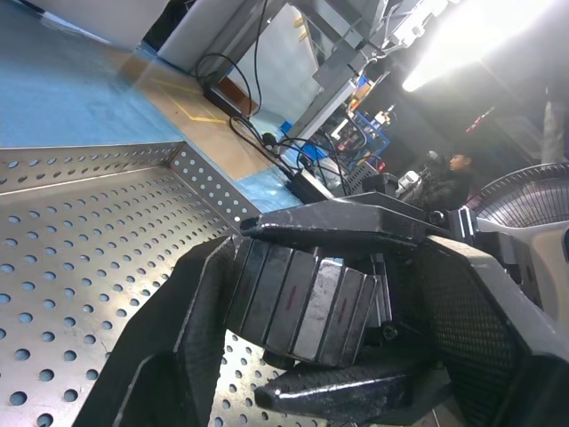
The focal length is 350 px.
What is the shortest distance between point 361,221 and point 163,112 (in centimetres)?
55.3

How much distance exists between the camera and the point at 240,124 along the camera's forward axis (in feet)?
3.177

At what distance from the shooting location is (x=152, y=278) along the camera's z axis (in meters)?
0.257

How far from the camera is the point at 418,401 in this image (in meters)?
0.093

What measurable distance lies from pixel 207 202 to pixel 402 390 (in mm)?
368

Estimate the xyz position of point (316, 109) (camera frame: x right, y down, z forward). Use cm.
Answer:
(8.7, -28.4, 94.8)

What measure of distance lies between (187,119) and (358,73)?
1.718 feet

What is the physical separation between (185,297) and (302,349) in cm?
3.0

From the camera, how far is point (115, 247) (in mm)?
254

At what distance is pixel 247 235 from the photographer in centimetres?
9.1

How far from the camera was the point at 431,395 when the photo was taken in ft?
0.311

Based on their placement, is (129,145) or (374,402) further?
(129,145)

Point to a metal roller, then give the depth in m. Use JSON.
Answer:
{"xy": [302, 303], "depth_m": 0.084}

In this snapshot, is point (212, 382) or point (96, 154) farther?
point (96, 154)

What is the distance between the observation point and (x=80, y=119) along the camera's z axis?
1.187 ft

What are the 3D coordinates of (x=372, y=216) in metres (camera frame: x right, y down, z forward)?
(0.025, 0.001, 0.099)

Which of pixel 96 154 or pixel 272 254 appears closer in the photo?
pixel 272 254

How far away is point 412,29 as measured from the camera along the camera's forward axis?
39.02 inches
